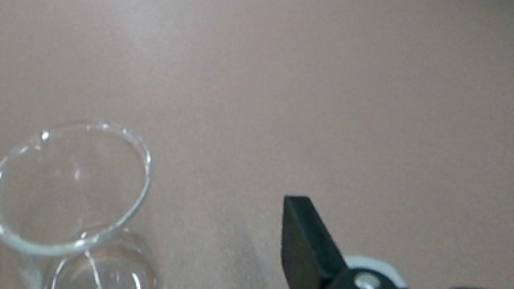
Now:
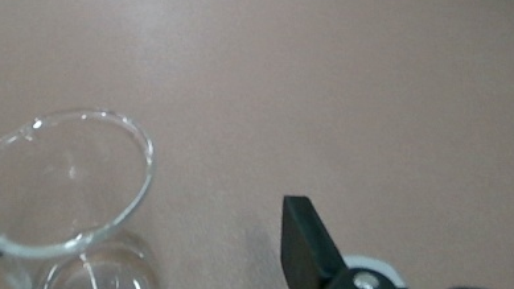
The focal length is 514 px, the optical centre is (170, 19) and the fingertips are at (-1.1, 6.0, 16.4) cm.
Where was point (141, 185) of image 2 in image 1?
[141, 189]
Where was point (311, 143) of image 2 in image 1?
[294, 145]
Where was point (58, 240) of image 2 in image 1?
[66, 239]
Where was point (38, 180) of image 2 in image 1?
[47, 185]
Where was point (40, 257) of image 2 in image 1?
[50, 255]
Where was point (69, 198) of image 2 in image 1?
[74, 201]
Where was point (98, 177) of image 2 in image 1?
[101, 182]
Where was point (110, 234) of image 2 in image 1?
[113, 233]
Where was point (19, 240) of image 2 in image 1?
[30, 240]
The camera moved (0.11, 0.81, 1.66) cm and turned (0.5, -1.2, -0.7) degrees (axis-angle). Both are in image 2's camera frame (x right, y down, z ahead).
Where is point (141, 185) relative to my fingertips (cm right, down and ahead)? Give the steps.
Match in image 1: (141, 189)
Lens distortion: small
Without the rotation = (141, 189) rotated by (-0.5, 1.2, 0.7) degrees = (150, 194)
Shift in x = 150 - 141 = 9 px, too small to triangulate
Depth: about 19.2 cm
Right of the camera = (x - centre x) * depth / focal length = (141 - 170) * 19.2 / 514 = -1.1 cm
Down from the camera = (y - centre y) * depth / focal length = (185 - 19) * 19.2 / 514 = 6.2 cm
From the fingertips = (right, down, depth) - fingertips = (-1.1, 6.2, 19.2) - (-1.1, 6.0, 16.4) = (0.0, 0.2, 2.8) cm
If I closed now, would that point be between the fingertips? no
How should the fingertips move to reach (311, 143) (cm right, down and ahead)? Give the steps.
Match in image 1: (294, 145)
Lens distortion: small
Without the rotation = (294, 145) rotated by (-0.5, 1.2, 0.7) degrees = (304, 152)
Shift in y = 152 - 143 = 9 px, too small to triangulate
Depth: about 20.9 cm
Right of the camera = (x - centre x) * depth / focal length = (311 - 170) * 20.9 / 514 = 5.7 cm
Down from the camera = (y - centre y) * depth / focal length = (143 - 19) * 20.9 / 514 = 5.0 cm
From the fingertips = (right, down, depth) - fingertips = (5.7, 5.0, 20.9) - (-1.1, 6.0, 16.4) = (6.8, -1.0, 4.5) cm
If I closed now, would that point be between the fingertips? no
